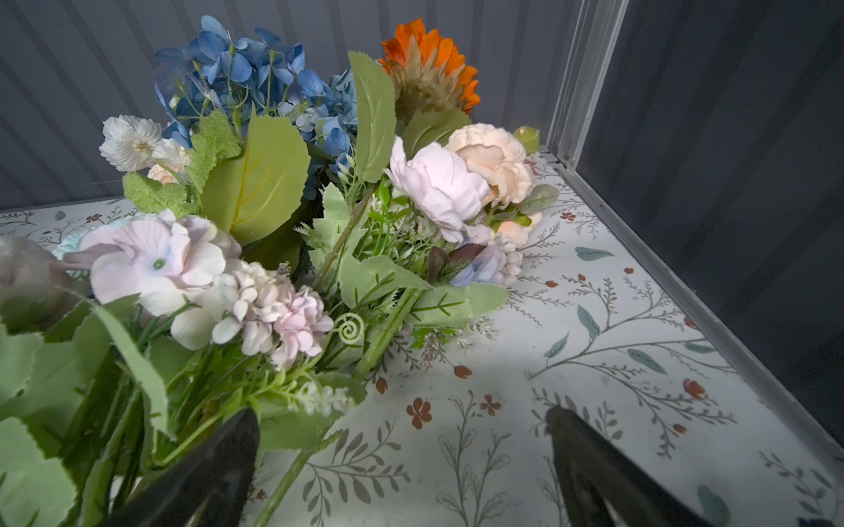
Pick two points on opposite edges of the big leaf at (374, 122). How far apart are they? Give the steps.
Real span: about 7.9 cm
Opposite edges: (370, 58), (378, 180)
Span in pixels = sqrt((378 - 370)^2 + (180 - 58)^2) = 122 px
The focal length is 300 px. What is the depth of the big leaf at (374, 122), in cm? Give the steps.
Depth = focal length * real span / span in pixels = 300 * 7.9 / 122 = 19.4 cm
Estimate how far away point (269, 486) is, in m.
0.17
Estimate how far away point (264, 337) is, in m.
0.12
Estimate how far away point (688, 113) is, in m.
0.28
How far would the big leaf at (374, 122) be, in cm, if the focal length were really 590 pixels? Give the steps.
Depth = focal length * real span / span in pixels = 590 * 7.9 / 122 = 38.2 cm
